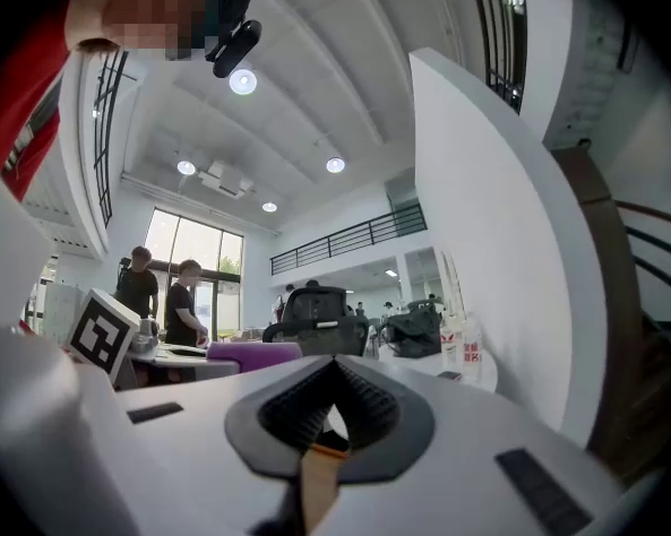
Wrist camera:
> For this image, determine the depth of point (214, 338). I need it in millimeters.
4059
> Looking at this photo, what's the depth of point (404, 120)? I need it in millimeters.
3472
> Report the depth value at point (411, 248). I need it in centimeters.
373.1
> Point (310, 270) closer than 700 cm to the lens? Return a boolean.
true
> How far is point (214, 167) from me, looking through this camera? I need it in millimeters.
3520
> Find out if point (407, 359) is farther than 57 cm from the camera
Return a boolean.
true
